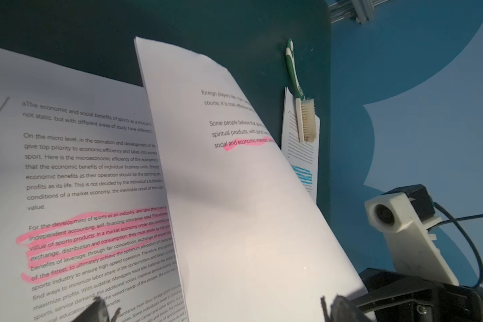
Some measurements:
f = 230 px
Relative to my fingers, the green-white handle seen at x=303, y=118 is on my right.
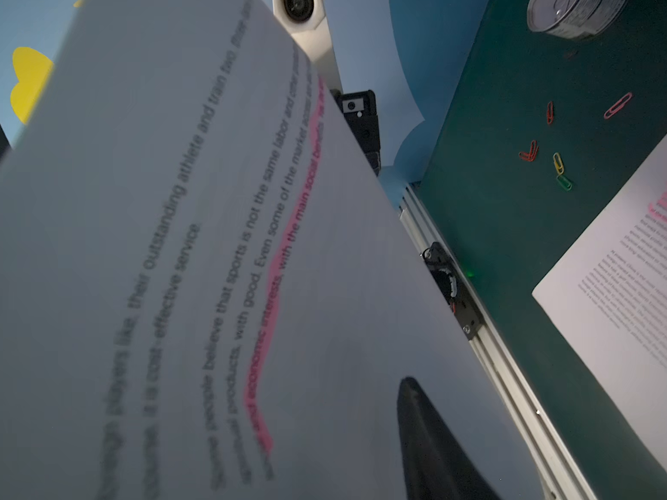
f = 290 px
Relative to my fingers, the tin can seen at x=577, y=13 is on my right.
